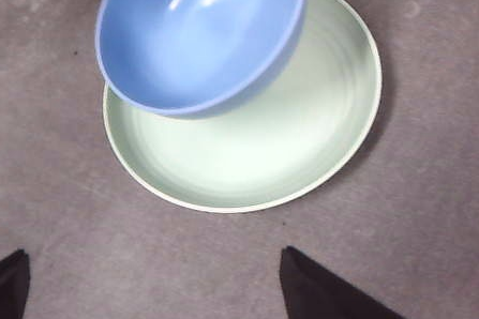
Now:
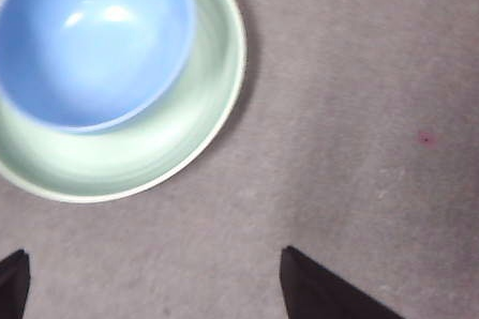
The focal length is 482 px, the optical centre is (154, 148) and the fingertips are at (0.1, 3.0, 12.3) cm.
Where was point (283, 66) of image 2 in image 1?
[418, 112]
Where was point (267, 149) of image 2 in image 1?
[391, 192]
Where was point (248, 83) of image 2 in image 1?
[378, 125]
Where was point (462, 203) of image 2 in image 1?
out of view
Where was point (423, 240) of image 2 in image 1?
out of view
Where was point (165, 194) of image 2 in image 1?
[277, 219]
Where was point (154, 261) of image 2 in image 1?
[259, 282]
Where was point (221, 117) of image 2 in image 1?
[348, 152]
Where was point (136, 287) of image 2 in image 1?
[238, 303]
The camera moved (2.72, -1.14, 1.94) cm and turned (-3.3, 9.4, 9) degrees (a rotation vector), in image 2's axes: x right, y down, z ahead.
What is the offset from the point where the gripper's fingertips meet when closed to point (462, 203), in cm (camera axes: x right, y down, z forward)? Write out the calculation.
Match in image 1: out of view, so can't triangulate
Depth: about 28.9 cm
Right of the camera: about 18.3 cm
Down from the camera: about 3.3 cm
From the fingertips = (right, down, depth) - fingertips = (18.3, 3.3, 28.9) - (0.1, 3.0, 12.3) = (18.2, 0.3, 16.6) cm
Is that point where the fingertips would close? no
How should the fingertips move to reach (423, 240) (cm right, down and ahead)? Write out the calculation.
Match in image 1: out of view, so can't triangulate
Depth: about 28.6 cm
Right of the camera = (x - centre x) * depth / focal length = (423 - 154) * 28.6 / 482 = 16.0 cm
Down from the camera = (y - centre y) * depth / focal length = (240 - 148) * 28.6 / 482 = 5.5 cm
From the fingertips = (right, down, depth) - fingertips = (16.0, 5.5, 28.6) - (0.1, 3.0, 12.3) = (15.9, 2.5, 16.3) cm
Is that point where the fingertips would close? no
